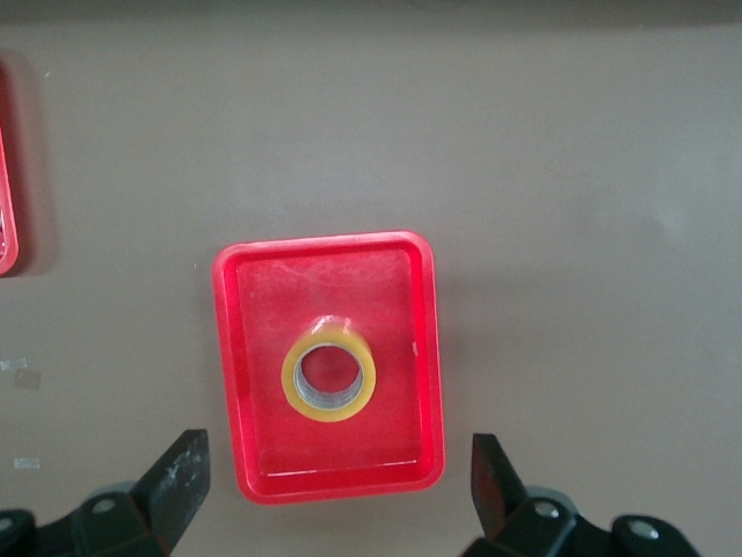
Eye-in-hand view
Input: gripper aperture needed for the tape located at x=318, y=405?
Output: 11.2 centimetres
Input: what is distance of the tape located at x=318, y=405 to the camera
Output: 55.1 centimetres
